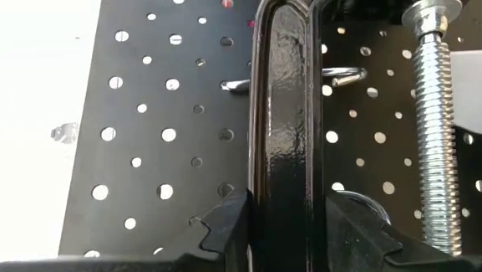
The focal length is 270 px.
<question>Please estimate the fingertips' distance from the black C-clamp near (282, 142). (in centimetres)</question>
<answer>2.4</answer>
